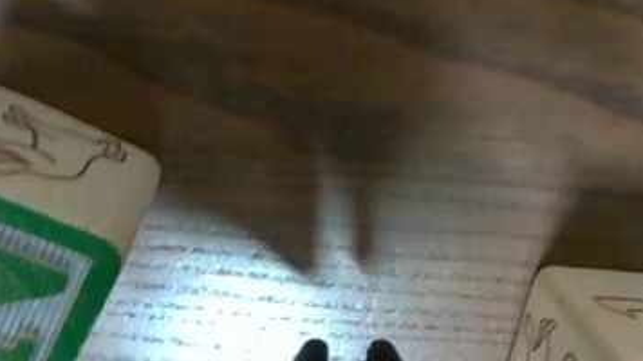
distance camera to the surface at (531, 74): 9.9 centimeters
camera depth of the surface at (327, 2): 9.1 centimeters
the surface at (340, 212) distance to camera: 10.5 centimeters
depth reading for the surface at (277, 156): 10.0 centimeters
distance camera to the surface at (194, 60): 9.2 centimeters
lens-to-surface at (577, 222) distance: 11.1 centimeters
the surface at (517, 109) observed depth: 10.1 centimeters
